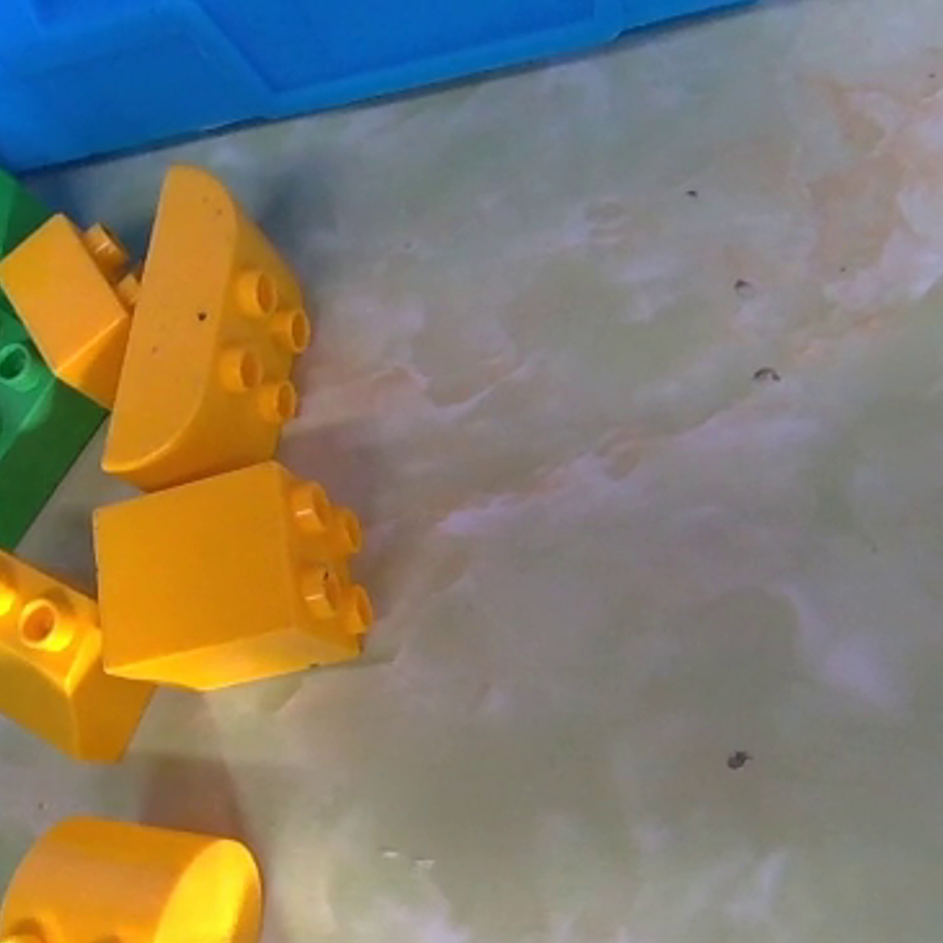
Q: I'd like the distance from the camera to the yellow lego at (226,569).
[A] 177 millimetres [B] 81 millimetres
A: [A]
Q: I'd like the distance from the camera to the orange lego at (71,285).
[A] 94 millimetres [B] 426 millimetres [C] 200 millimetres
A: [C]
Q: What does the yellow lego at (226,569) measure across?
[A] 68 millimetres [B] 34 millimetres [C] 24 millimetres [D] 49 millimetres
A: [D]
Q: What would you say the width of the orange lego at (71,285) is? I need it in millimetres.
A: 23 millimetres
Q: What is the direct line distance between the orange lego at (71,285) and the yellow lego at (226,569)?
[A] 72 millimetres [B] 181 millimetres [C] 114 millimetres
A: [A]
